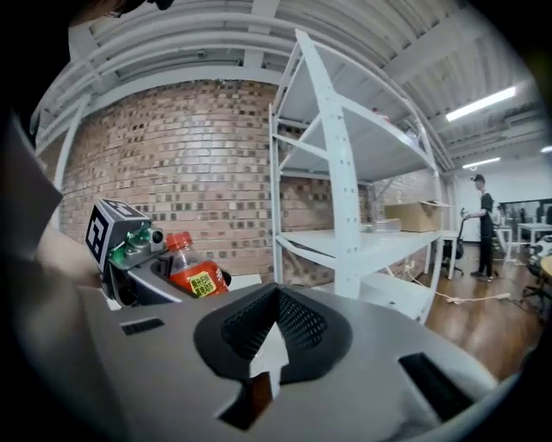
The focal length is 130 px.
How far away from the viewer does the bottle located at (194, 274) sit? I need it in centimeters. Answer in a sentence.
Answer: The distance from the camera to the bottle located at (194, 274) comes out to 11 cm.
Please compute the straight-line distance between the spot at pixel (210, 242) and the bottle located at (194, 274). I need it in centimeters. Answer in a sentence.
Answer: Between the spot at pixel (210, 242) and the bottle located at (194, 274), the distance is 73 cm.
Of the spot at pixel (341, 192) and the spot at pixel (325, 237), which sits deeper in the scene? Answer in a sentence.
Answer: Of the spot at pixel (341, 192) and the spot at pixel (325, 237), the camera is farther from the spot at pixel (325, 237).
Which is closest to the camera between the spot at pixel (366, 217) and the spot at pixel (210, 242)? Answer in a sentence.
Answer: Between the spot at pixel (210, 242) and the spot at pixel (366, 217), the nearer to the camera turns out to be the spot at pixel (210, 242).
